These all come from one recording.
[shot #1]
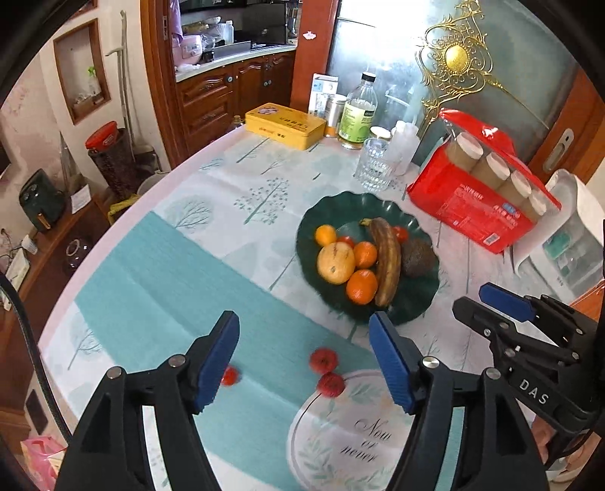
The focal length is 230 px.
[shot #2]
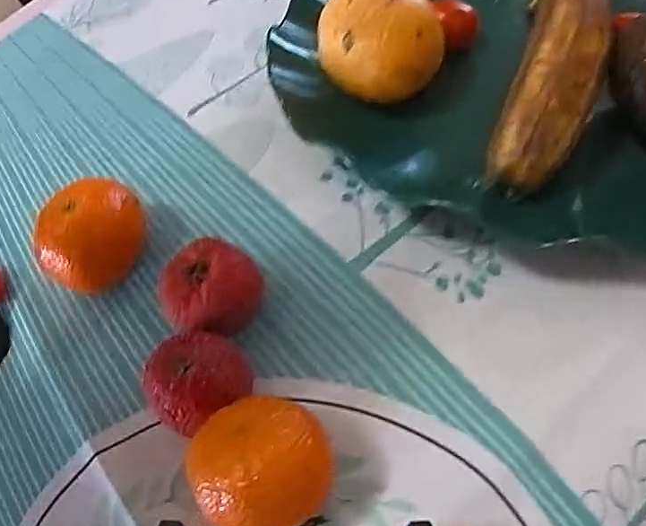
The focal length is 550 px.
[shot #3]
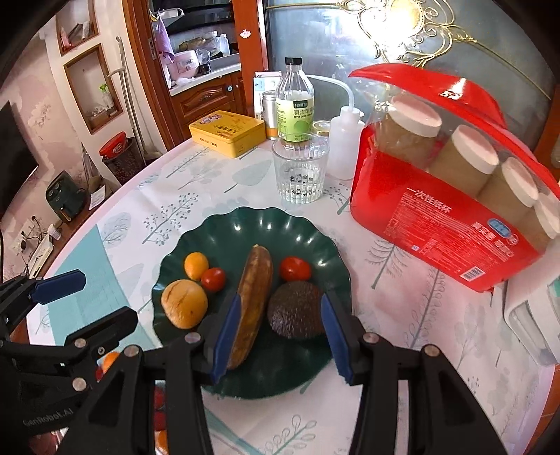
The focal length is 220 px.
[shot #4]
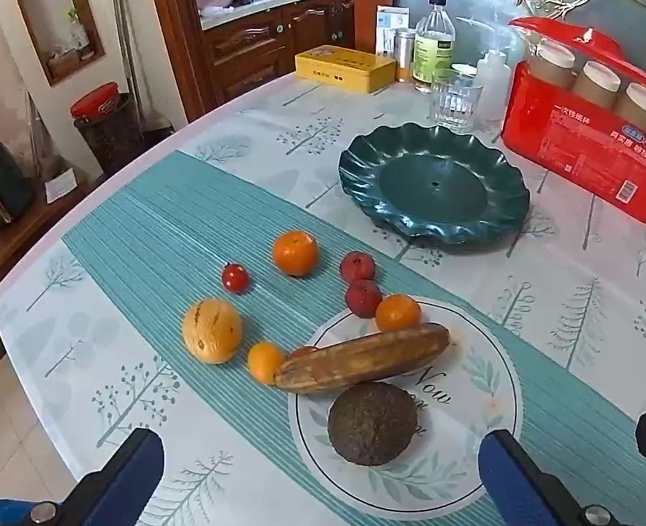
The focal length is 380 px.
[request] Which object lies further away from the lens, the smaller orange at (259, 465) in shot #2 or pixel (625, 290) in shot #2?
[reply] Pixel (625, 290) in shot #2 is deeper.
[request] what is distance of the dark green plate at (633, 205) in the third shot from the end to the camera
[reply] That's 0.185 meters.
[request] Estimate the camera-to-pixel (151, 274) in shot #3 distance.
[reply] About 0.275 meters.
